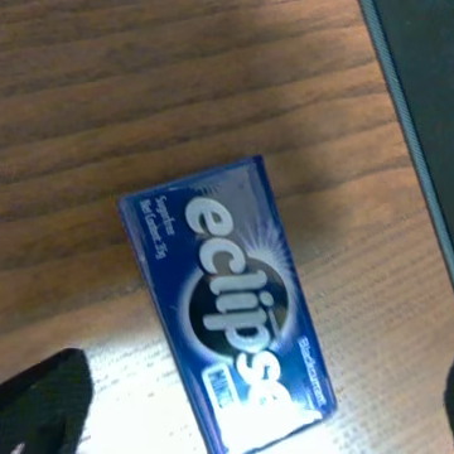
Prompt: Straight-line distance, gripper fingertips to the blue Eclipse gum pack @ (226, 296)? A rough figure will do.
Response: 2 centimeters.

